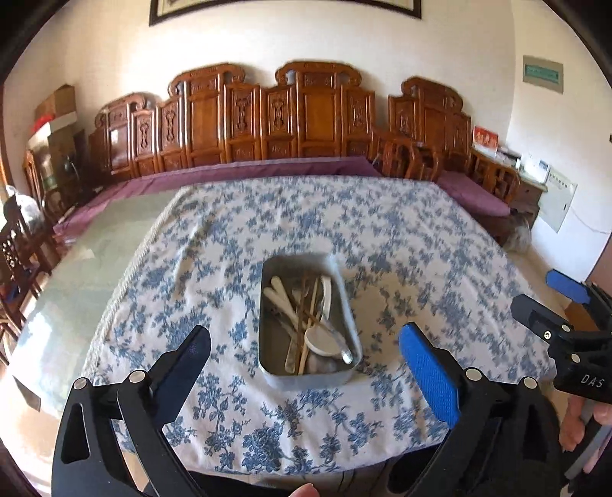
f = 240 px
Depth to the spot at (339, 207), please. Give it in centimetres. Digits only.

63.7

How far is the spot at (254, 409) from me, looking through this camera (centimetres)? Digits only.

25.1

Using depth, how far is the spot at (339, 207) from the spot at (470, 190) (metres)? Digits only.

0.999

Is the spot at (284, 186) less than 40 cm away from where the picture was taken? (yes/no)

No.

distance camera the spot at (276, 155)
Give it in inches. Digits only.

52.7

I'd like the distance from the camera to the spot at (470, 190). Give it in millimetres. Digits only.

1076

